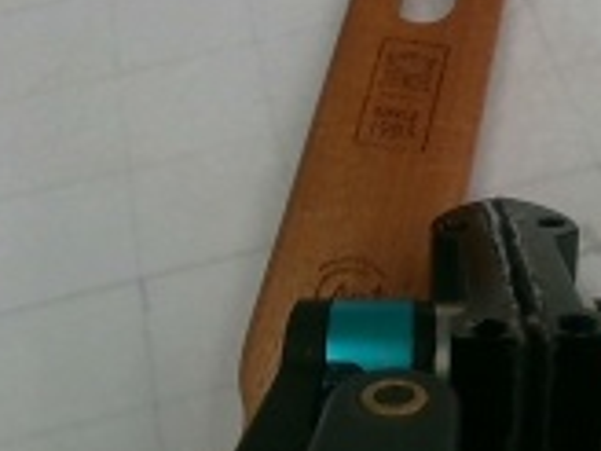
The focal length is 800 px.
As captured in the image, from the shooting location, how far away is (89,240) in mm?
125

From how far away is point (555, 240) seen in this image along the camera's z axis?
8.2 cm

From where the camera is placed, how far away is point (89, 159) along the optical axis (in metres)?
0.13

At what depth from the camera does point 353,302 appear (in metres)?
0.08

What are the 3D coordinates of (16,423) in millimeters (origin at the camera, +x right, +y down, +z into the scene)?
(-38, 27, 114)

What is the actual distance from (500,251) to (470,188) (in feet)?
0.12

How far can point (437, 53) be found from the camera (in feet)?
0.40

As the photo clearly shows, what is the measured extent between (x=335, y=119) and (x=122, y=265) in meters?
0.04

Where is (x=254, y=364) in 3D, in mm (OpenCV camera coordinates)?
(-5, 17, 100)

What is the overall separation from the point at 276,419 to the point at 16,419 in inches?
2.24

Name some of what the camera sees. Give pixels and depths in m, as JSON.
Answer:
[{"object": "narrow handle", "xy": [397, 170], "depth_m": 0.113}]

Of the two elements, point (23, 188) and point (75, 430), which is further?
point (23, 188)

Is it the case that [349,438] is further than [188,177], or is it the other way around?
[188,177]

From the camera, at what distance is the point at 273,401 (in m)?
0.07

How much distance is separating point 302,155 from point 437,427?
6.4cm

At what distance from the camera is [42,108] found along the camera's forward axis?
0.14 meters

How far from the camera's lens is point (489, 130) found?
0.12 metres

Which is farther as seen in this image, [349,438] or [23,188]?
[23,188]
